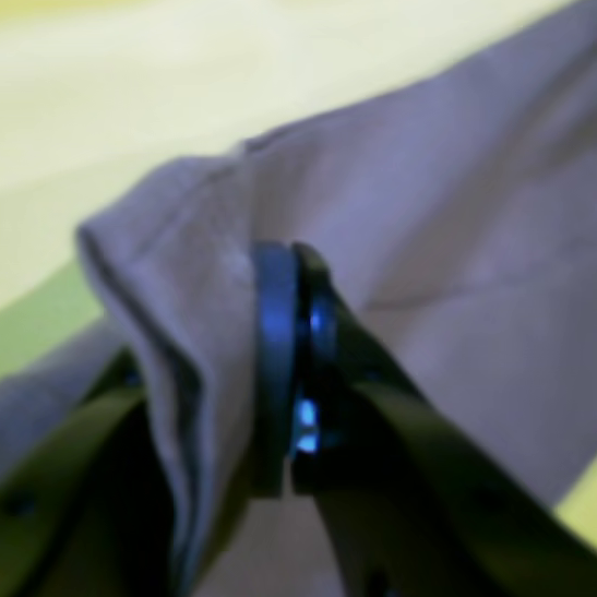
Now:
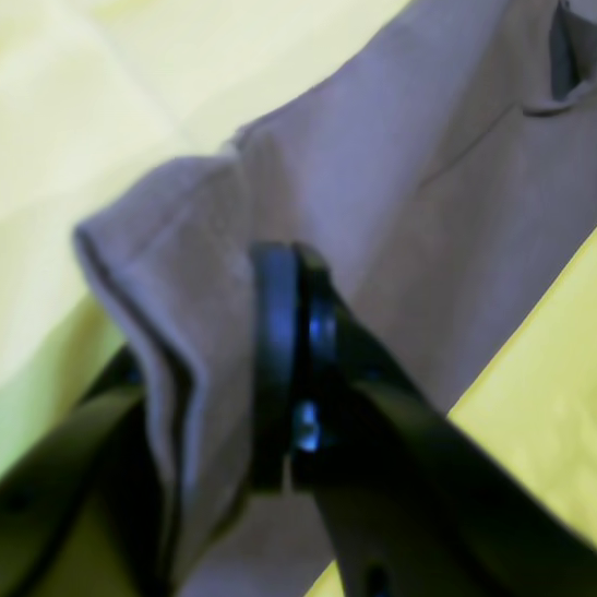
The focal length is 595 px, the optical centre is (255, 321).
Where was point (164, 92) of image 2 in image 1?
[304, 91]
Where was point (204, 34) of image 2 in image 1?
[352, 44]
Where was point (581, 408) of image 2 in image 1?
out of view
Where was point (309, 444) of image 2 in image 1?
on the gripper
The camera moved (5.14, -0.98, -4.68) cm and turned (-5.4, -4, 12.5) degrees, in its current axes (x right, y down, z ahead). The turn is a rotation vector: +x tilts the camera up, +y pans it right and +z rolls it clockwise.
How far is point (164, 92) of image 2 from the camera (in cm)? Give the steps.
Match in image 1: (304, 91)
Lens distortion: small
Corrected for the turn = (304, 91) rotated by (5.4, 4, -12.5) degrees = (289, 13)
Disparity in x = 289 - 164 = 125 px
Pixels from centre = 289 - 255 = 34 px
Depth = (focal length * move right - pixels from centre * move ahead) / disparity = (595 * 5.14 - 34 * (-4.68)) / 125 = (3058.3 - (-159.12)) / 125 = 3217.42 / 125 = 25.7 cm
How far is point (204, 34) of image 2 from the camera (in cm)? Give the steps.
Match in image 1: (352, 44)
Lens distortion: small
Corrected for the turn = (352, 44) rotated by (5.4, 4, -12.5) degrees = (328, -51)
Disparity in x = 328 - 204 = 124 px
Pixels from centre = 328 - 255 = 73 px
Depth = (focal length * move right - pixels from centre * move ahead) / disparity = (595 * 5.14 - 73 * (-4.68)) / 124 = (3058.3 - (-341.64)) / 124 = 3399.94 / 124 = 27.4 cm
